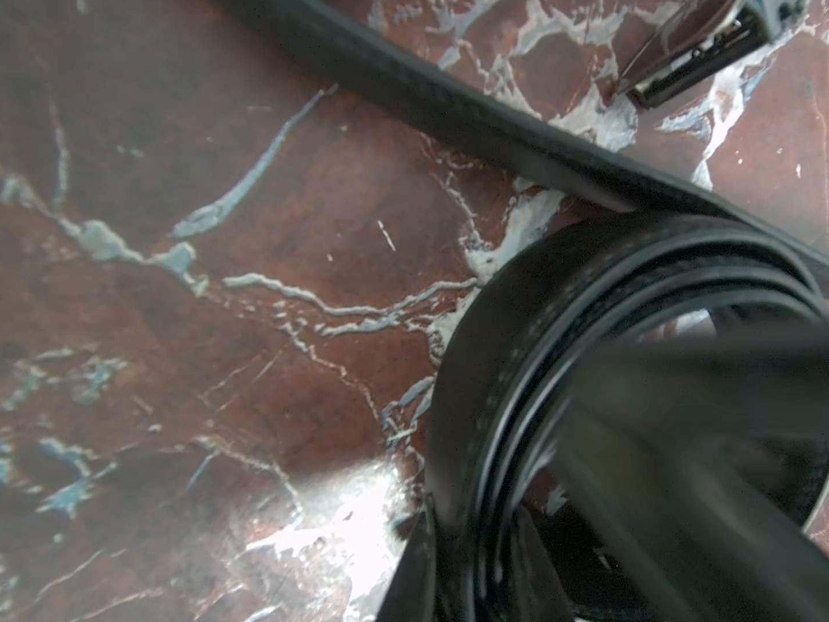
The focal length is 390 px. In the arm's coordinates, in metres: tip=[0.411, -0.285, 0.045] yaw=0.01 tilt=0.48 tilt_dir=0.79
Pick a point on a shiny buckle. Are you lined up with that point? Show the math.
Shiny buckle: pixel (698, 60)
Spot straight below the gripper: (442, 466)
Offset right in the image: about 0.063 m
Offset up in the image: about 0.107 m
Image right, in the arm's axes = (cos(yaw), sin(yaw)) = (cos(0.01), sin(0.01)) = (1.000, 0.010)
Image up, in the arm's axes = (-sin(yaw), cos(yaw)) = (-0.010, 1.000)
Move = offset right * image right + offset up * image up = 0.063 * (1.000, 0.010) + 0.107 * (-0.010, 1.000) = (0.062, 0.108) m
New position = tip + move = (0.411, -0.285) + (0.062, 0.108) = (0.473, -0.177) m
Distance to move = sqrt(0.062^2 + 0.108^2) = 0.125 m
Lined up (within 0.02 m)? 0.125 >= 0.02, so no
